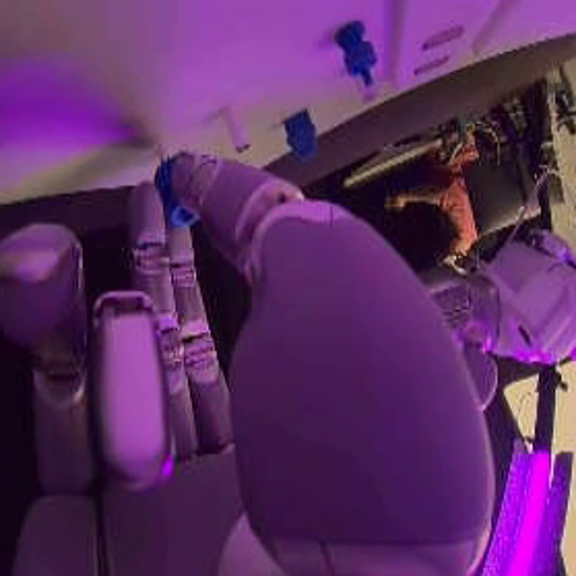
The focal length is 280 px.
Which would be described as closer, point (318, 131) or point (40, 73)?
point (40, 73)

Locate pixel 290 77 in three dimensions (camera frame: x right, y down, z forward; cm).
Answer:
(0.3, -8.4, 12.6)

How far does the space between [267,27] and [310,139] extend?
0.316 ft

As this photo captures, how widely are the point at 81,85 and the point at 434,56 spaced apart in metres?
0.178

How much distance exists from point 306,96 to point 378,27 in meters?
0.058

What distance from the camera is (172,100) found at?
0.318 ft

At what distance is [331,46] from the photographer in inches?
4.37

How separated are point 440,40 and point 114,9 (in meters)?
0.151

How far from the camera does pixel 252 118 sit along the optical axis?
15.2 cm

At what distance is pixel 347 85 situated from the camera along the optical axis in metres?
0.164

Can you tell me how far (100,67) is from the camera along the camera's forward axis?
0.197ft

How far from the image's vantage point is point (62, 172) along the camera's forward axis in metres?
0.094

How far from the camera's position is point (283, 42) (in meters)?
0.095

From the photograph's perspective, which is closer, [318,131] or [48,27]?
[48,27]

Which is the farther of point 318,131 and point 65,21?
point 318,131

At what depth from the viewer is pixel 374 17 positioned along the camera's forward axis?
9.8 centimetres

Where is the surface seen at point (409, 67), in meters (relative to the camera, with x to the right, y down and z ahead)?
(0.076, -0.104, 0.141)

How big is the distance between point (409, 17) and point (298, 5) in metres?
0.051

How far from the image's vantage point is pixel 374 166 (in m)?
1.462

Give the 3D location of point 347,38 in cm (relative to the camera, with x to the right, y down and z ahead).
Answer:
(2.9, -8.6, 10.2)
